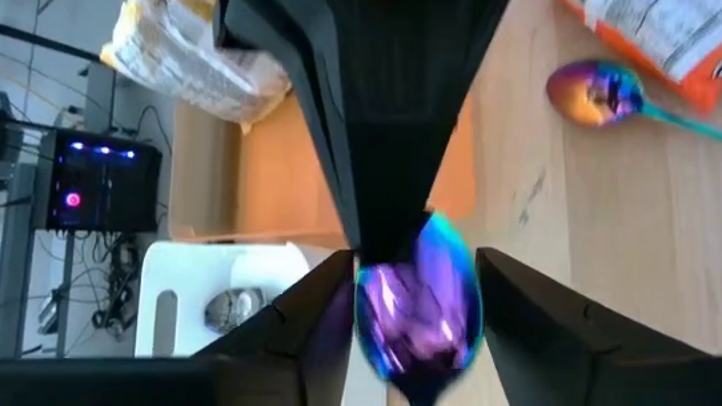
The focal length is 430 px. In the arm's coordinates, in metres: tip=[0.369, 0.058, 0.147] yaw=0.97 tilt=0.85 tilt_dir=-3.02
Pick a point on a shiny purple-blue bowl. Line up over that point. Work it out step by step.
Shiny purple-blue bowl: pixel (417, 305)
Going straight down, the gripper lands at: (410, 261)
Error right in the picture ≈ 0.005 m
Error up in the picture ≈ -0.010 m
Picture right, in the arm's axes = (cos(yaw), sin(yaw)) = (cos(0.97), sin(0.97)) = (0.565, 0.825)
Picture up, in the arm's axes = (-sin(yaw), cos(yaw)) = (-0.825, 0.565)
Move = error right × picture right + error up × picture up = 0.005 × (0.565, 0.825) + (-0.010) × (-0.825, 0.565) = (0.011, -0.002) m
Target = tip + move = (0.369, 0.058) + (0.011, -0.002) = (0.380, 0.056) m
Length of the move = √(0.011² + (-0.002)²) = 0.011 m
Lined up already (within 0.02 m)? 0.011 < 0.02, so yes
